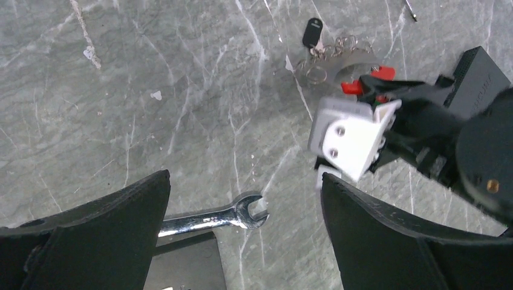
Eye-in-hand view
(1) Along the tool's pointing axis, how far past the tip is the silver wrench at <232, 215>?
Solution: 0.054 m along the approach axis.
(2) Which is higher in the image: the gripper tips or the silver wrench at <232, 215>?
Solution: The gripper tips are higher in the image.
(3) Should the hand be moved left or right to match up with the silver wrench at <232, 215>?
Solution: Easy: left.
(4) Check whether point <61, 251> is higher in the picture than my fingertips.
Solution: No.
